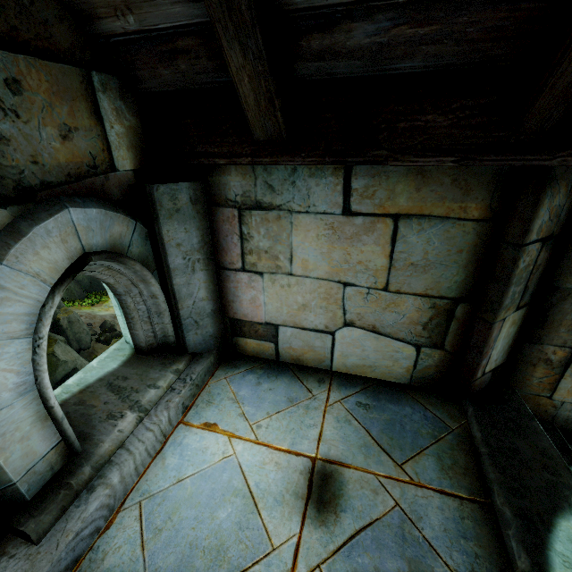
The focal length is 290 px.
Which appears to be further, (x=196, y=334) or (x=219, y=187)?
(x=196, y=334)

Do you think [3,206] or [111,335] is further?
[111,335]

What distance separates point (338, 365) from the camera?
2.19 metres

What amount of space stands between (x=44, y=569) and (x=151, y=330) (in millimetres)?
1234

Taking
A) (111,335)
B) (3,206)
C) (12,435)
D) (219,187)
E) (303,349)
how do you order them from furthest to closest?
(111,335), (303,349), (219,187), (12,435), (3,206)

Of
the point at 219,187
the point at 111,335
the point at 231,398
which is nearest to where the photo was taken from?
the point at 219,187

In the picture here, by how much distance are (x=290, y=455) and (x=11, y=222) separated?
172 centimetres

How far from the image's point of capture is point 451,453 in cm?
162

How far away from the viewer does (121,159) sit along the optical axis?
1604 mm

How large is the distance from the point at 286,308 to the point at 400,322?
78 cm

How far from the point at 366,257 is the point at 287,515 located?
142 cm

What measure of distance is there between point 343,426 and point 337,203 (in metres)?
1.37

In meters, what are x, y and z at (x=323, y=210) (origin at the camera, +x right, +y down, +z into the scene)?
(0.23, -0.45, 1.70)

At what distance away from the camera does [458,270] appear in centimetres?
164

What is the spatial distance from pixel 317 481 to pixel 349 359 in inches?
33.4

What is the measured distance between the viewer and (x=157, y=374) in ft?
6.42

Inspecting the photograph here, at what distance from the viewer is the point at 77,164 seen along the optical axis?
53.8 inches

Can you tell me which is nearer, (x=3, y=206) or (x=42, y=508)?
(x=3, y=206)

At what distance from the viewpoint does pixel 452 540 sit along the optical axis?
1.27 meters

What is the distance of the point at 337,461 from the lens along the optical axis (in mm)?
1592

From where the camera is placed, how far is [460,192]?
4.83 feet

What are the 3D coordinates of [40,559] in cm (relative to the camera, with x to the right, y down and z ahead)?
(-96, 107, 112)

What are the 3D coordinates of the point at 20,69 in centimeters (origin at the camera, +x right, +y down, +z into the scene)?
(-104, -84, 111)
